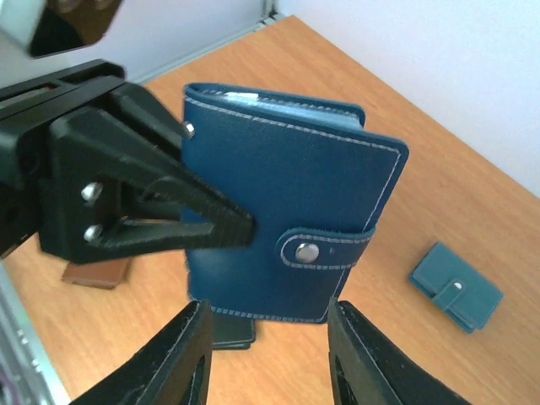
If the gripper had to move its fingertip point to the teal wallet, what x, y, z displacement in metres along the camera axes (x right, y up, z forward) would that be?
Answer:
0.254, -0.088, 0.335
